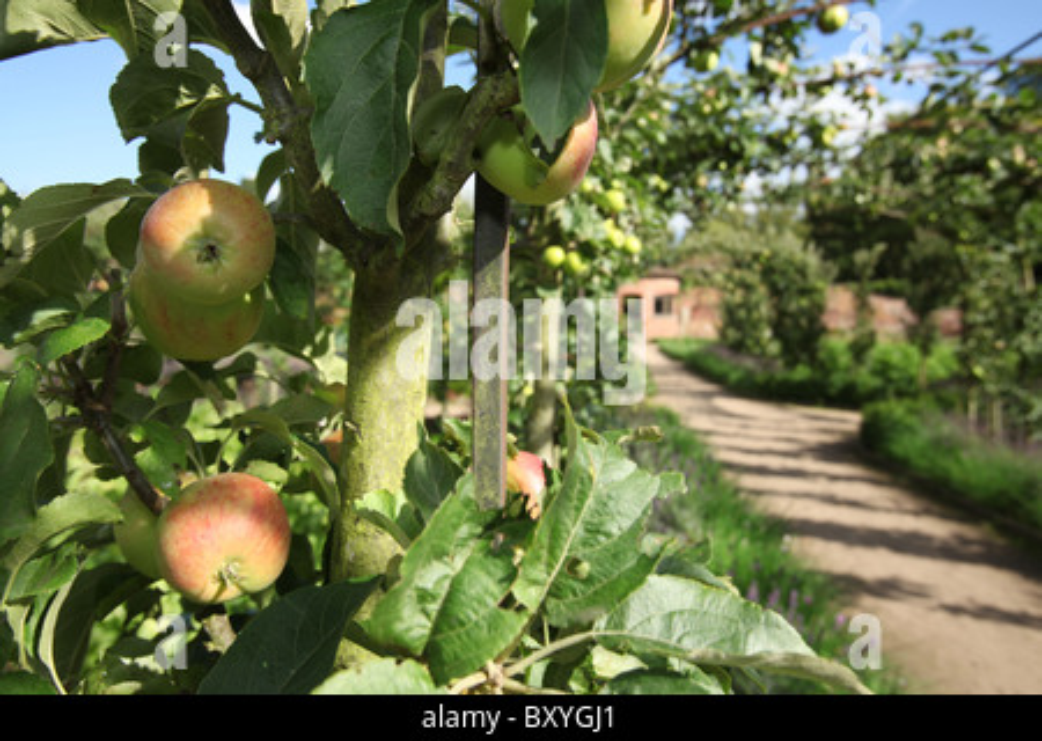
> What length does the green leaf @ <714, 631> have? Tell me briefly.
Maybe 4 inches.
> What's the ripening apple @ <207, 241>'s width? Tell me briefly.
It's about 3 inches across.
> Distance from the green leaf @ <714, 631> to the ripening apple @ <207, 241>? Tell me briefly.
Estimated: 12 inches.
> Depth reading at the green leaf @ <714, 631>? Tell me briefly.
Around 15 inches.
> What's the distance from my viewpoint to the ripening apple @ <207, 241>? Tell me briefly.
19 inches or so.
